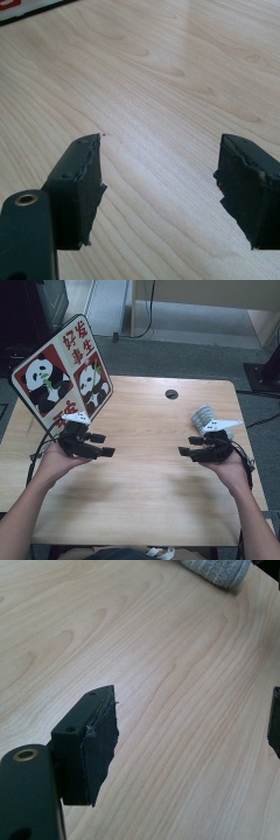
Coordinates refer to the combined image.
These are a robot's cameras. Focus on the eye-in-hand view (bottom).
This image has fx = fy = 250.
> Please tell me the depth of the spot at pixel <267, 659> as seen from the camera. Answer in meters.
0.310m
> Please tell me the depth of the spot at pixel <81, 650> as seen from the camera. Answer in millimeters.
235mm
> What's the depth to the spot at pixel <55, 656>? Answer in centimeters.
22.4cm
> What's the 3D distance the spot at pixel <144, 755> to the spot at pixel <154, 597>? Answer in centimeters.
19.7cm
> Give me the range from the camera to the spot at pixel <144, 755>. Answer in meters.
0.200m
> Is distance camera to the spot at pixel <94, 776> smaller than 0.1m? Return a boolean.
True
